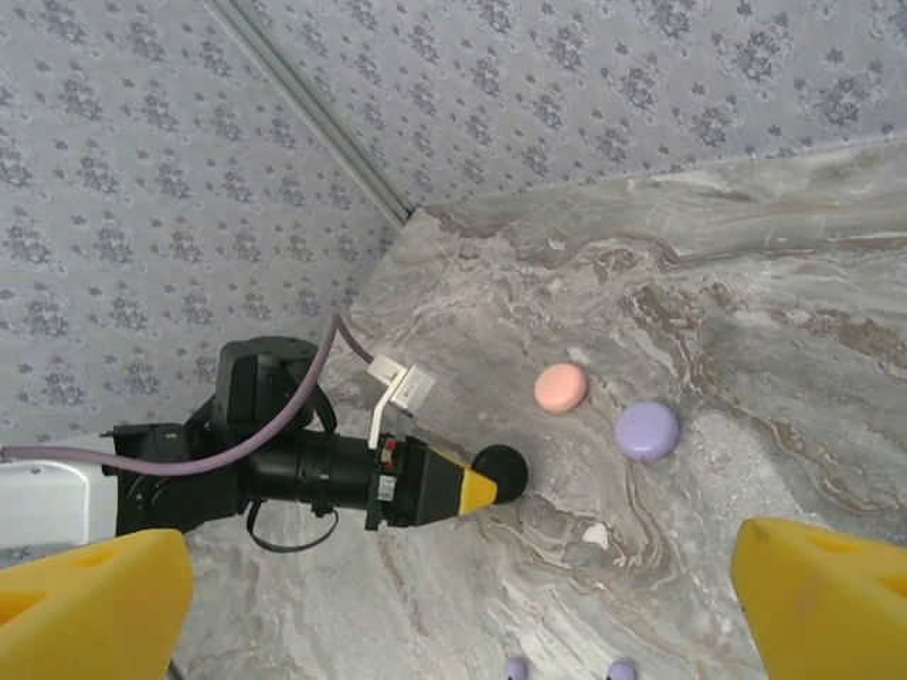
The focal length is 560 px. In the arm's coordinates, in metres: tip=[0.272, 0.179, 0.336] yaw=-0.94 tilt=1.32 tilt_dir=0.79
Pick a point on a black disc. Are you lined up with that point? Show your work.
Black disc: pixel (499, 461)
Where the gripper would land if lowered vertically: below the image
Offset right in the image ≈ -0.129 m
Offset up in the image ≈ 0.227 m
Image right, in the arm's axes = (cos(yaw), sin(yaw)) = (cos(-0.94), sin(-0.94)) = (0.590, -0.808)
Image up, in the arm's axes = (-sin(yaw), cos(yaw)) = (0.808, 0.590)
Move = offset right · image right + offset up · image up = -0.129 · (0.590, -0.808) + 0.227 · (0.808, 0.590) = (0.107, 0.238) m
New position = tip + move = (0.272, 0.179) + (0.107, 0.238) = (0.379, 0.417) m
Distance to move = √(0.107² + 0.238²) = 0.261 m
Lined up (within 0.02 m)? 0.261 ≥ 0.02, so no
